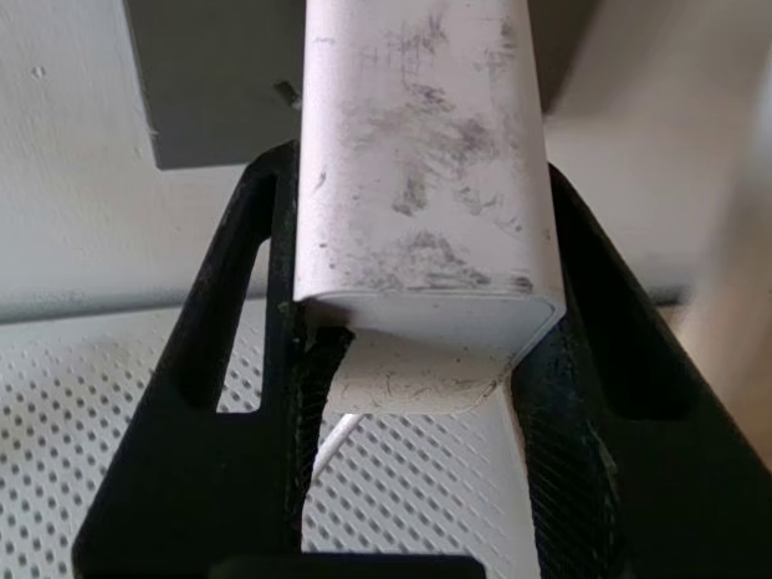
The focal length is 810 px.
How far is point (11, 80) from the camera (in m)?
0.17
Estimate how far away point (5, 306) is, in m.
0.24
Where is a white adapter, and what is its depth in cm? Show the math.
Position in the image: (427, 235)
Opposite edges: (298, 186), (548, 186)
Apparent span = 548 − 298 = 250 px
Physical span ≈ 3.0 cm
Distance = focal length × physical span ÷ apparent span = 810 × 3.0 ÷ 250 = 9.7 cm
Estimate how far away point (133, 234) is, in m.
0.22
